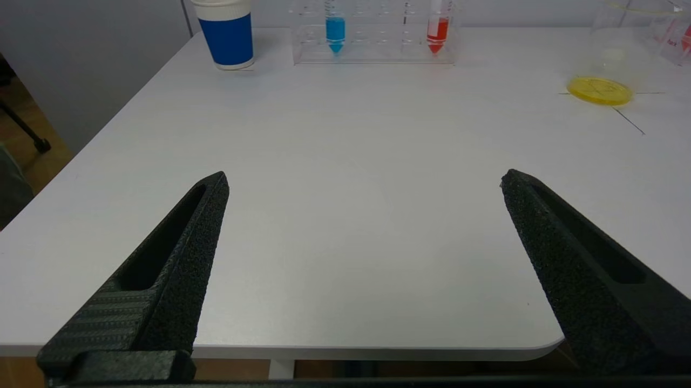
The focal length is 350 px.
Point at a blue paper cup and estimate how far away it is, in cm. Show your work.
Location: (234, 23)
Edge pixels: (204, 35), (251, 32)
Size in pixels = sqrt((251 - 204)^2 + (35 - 32)^2) = 47 px
True size ≈ 6.4 cm
Distance from the camera = focal length * true size / size in pixels = 350 * 6.4 / 47 = 47.7 cm
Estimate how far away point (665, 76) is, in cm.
48.5
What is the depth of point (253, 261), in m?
0.26
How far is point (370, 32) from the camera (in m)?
0.54
